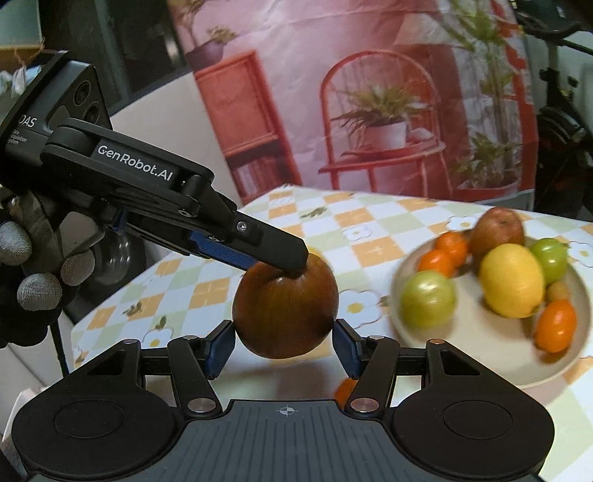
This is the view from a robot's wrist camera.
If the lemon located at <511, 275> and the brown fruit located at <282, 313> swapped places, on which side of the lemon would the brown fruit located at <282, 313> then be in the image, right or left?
Right

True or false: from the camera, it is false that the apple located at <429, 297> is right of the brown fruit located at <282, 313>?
False

